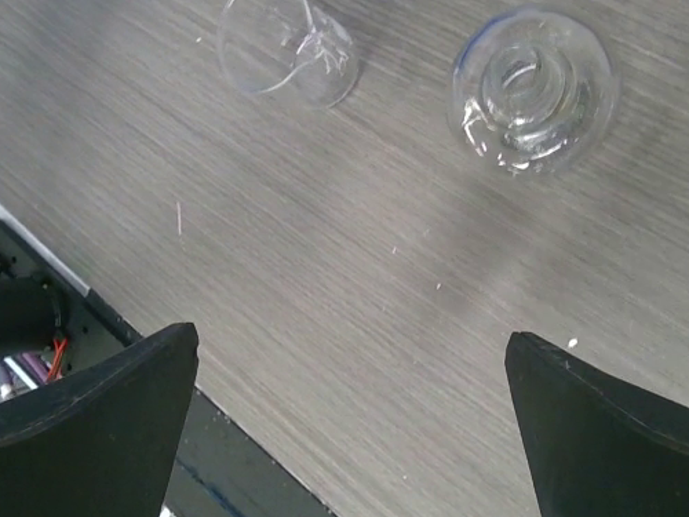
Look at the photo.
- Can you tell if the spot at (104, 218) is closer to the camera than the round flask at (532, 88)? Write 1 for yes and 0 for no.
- 0
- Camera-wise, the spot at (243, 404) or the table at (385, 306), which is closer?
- Should be the table at (385, 306).
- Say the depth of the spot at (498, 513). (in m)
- It's 0.312 meters away.
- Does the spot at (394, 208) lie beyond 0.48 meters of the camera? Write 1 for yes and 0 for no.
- 0
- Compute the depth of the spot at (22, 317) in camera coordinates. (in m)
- 0.417 meters from the camera.
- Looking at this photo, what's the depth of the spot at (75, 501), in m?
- The depth is 0.087 meters.
